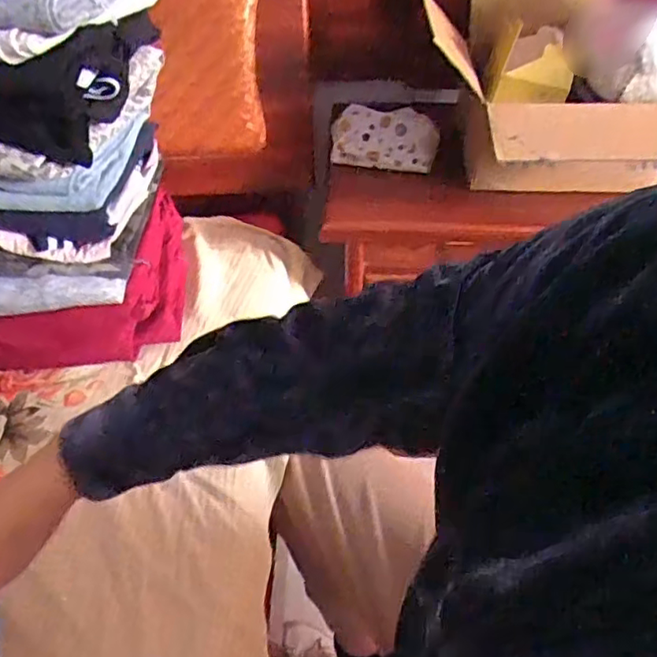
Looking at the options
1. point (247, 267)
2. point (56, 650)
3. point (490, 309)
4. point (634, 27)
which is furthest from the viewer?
point (247, 267)

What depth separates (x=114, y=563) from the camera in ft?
1.688

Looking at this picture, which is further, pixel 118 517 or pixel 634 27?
pixel 634 27

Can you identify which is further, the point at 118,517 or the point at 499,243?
the point at 499,243

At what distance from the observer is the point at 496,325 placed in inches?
11.44

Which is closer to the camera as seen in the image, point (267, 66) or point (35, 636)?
point (35, 636)

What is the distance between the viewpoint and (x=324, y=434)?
43.2 centimetres

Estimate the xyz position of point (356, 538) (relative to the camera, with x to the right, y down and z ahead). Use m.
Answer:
(0.026, 0.196, 0.569)

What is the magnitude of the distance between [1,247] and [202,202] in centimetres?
29.4

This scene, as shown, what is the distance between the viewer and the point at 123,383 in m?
0.670

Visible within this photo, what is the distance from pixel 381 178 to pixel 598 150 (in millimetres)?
250

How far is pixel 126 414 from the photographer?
41.1cm

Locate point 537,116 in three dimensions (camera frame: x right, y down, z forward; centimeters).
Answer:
(21.9, -22.3, 63.9)

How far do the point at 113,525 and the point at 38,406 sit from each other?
0.608 feet

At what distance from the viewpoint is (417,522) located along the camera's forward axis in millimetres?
584

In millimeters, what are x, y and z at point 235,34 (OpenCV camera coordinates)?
(-103, -327, 677)

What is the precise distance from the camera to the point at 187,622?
0.503 metres

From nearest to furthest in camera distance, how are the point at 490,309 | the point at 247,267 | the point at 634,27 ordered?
the point at 490,309 → the point at 634,27 → the point at 247,267

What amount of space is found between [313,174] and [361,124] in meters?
0.094

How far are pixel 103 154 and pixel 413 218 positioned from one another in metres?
0.343

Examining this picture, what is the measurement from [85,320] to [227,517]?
0.263 metres

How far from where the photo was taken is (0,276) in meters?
0.623

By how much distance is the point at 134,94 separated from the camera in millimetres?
631
